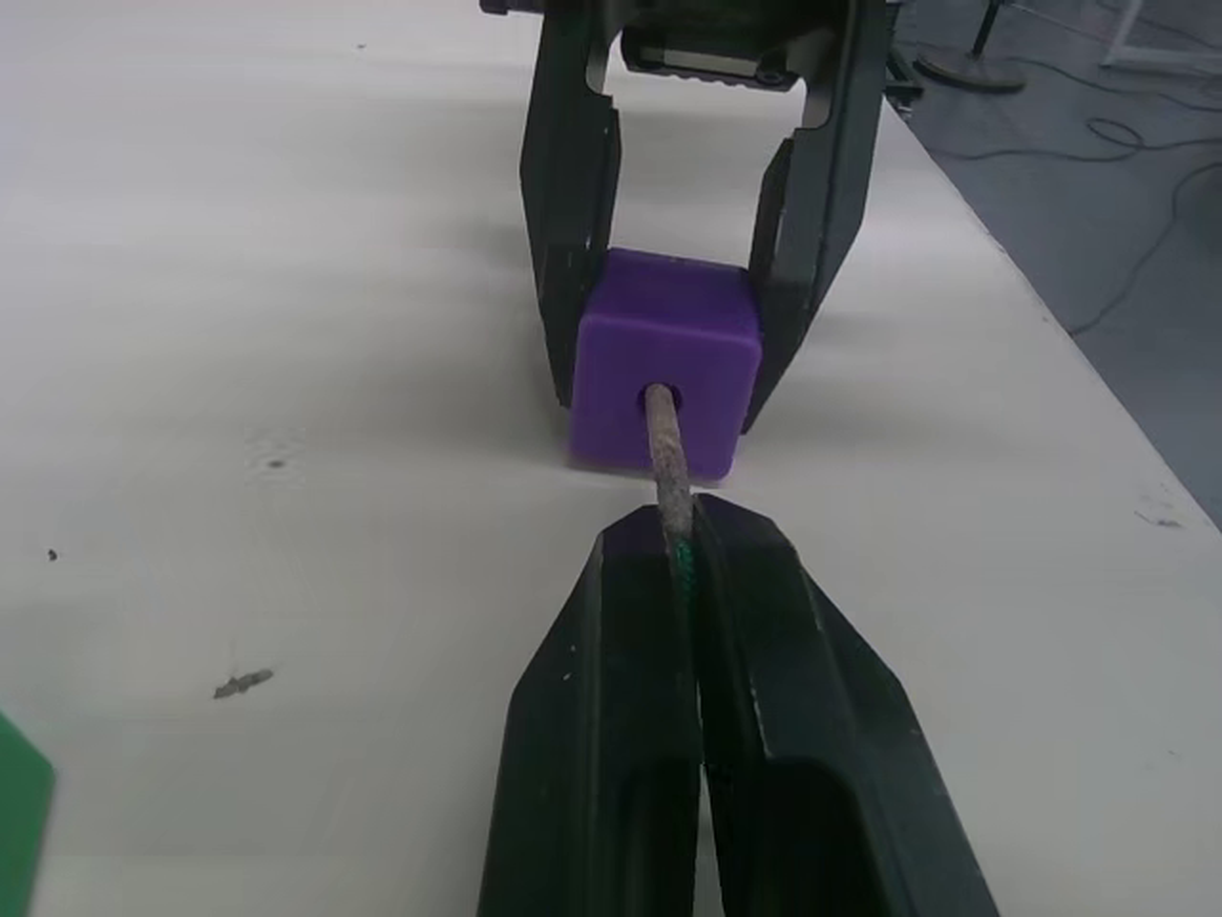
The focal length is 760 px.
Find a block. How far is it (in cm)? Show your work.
Location: (665, 363)
Edge pixels: (576, 353), (755, 381)
Size in pixels = √((755 - 576)² + (381 - 353)²) = 181 px
Actual size ≈ 2.9 cm
Depth = focal length · actual size / size in pixels = 760 · 2.9 / 181 = 12.2 cm
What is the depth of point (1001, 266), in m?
0.20
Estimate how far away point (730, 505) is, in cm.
9.1
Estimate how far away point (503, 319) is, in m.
0.17
